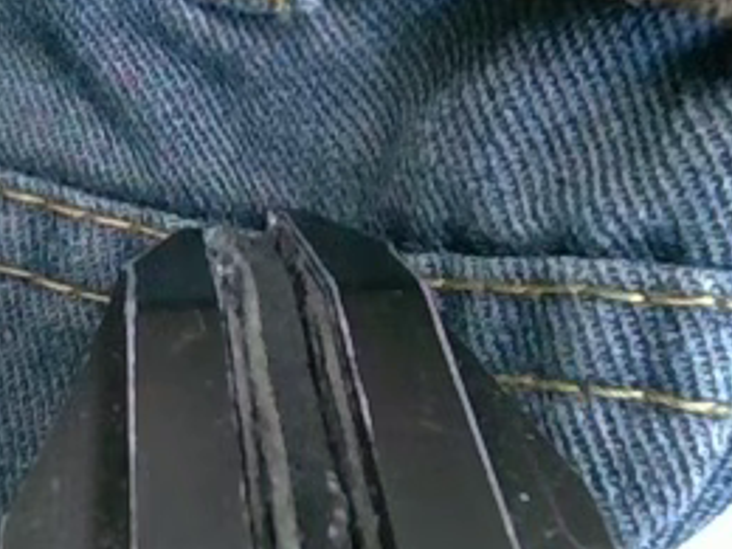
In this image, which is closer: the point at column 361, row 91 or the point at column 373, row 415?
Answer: point at column 373, row 415
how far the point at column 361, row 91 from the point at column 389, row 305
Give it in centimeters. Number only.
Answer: 2.3
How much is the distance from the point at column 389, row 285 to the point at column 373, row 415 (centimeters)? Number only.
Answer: 1.6
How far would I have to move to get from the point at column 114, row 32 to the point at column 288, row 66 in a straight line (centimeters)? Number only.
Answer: 1.6
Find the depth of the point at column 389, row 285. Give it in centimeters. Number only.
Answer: 8.2
